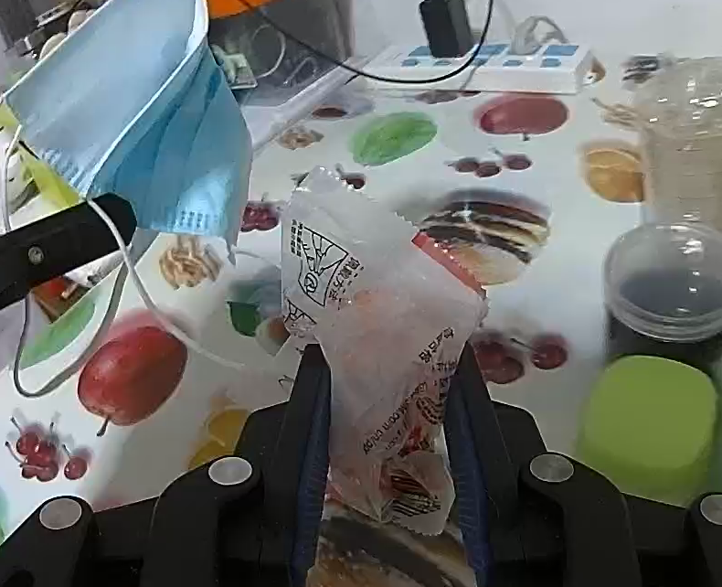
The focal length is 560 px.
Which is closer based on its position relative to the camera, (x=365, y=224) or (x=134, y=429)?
(x=365, y=224)

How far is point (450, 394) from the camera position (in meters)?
0.105

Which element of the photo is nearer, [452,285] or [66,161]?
[452,285]

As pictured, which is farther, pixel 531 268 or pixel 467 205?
pixel 467 205

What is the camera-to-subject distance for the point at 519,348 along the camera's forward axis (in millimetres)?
295

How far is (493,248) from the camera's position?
0.361 m

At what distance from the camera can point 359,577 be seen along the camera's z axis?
0.225m

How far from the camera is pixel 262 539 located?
0.242 ft

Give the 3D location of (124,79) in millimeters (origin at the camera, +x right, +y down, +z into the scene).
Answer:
(-76, -66, 157)

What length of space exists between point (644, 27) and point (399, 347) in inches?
22.91

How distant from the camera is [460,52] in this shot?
0.564 m

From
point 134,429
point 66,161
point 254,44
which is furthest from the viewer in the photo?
point 254,44

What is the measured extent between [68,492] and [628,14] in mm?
668

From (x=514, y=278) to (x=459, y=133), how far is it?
0.206 m

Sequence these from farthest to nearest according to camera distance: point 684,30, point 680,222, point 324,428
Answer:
point 684,30 > point 680,222 > point 324,428

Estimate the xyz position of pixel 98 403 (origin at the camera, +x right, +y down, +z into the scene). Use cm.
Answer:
(-17.7, 7.8, 34.7)

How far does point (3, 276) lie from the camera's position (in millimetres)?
128

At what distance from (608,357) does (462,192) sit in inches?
7.50

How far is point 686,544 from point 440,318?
63 millimetres

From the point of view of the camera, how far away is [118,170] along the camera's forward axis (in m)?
0.166

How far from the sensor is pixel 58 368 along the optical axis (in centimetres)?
37.6

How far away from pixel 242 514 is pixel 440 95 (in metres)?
0.556

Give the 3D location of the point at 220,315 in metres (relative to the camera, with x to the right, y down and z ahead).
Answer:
(-0.097, 0.017, 0.384)
